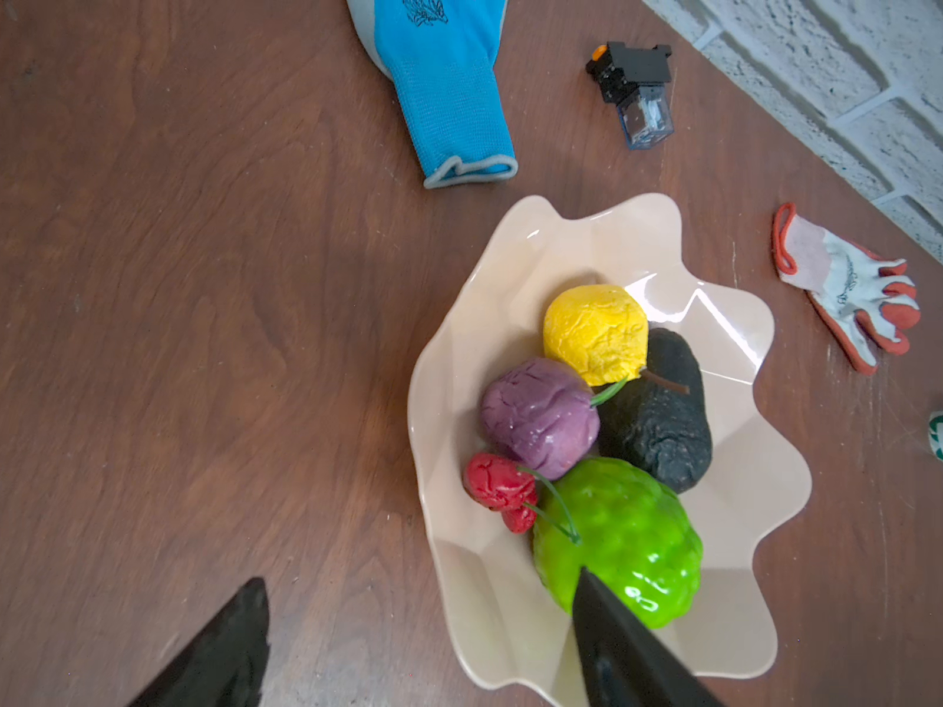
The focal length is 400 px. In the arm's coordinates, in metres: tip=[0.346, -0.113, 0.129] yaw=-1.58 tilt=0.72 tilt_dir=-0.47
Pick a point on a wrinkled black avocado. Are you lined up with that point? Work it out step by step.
Wrinkled black avocado: pixel (655, 433)
Spot straight below the gripper: (334, 509)
Gap right in the picture ≈ 0.164 m
Gap up in the picture ≈ 0.035 m
Picture right, in the arm's axes = (cos(yaw), sin(yaw)) = (cos(-1.58), sin(-1.58)) = (-0.009, -1.000)
Picture up, in the arm's axes = (-sin(yaw), cos(yaw)) = (1.000, -0.009)
Move = gap right * picture right + gap up * picture up = 0.164 * (-0.009, -1.000) + 0.035 * (1.000, -0.009) = (0.034, -0.164) m
Target = tip + move = (0.346, -0.113) + (0.034, -0.164) = (0.380, -0.277) m
Length of the move = sqrt(0.034^2 + (-0.164)^2) = 0.167 m
Lined up (within 0.02 m)? 0.167 >= 0.02, so no
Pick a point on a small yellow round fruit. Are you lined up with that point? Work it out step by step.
Small yellow round fruit: pixel (596, 325)
Spot straight below the gripper: (334, 509)
Gap right in the picture ≈ 0.121 m
Gap up in the picture ≈ 0.086 m
Picture right, in the arm's axes = (cos(yaw), sin(yaw)) = (cos(-1.58), sin(-1.58)) = (-0.009, -1.000)
Picture up, in the arm's axes = (-sin(yaw), cos(yaw)) = (1.000, -0.009)
Move = gap right * picture right + gap up * picture up = 0.121 * (-0.009, -1.000) + 0.086 * (1.000, -0.009) = (0.085, -0.122) m
Target = tip + move = (0.346, -0.113) + (0.085, -0.122) = (0.431, -0.235) m
Length of the move = sqrt(0.085^2 + (-0.122)^2) = 0.149 m
Lined up (within 0.02 m)? 0.149 >= 0.02, so no
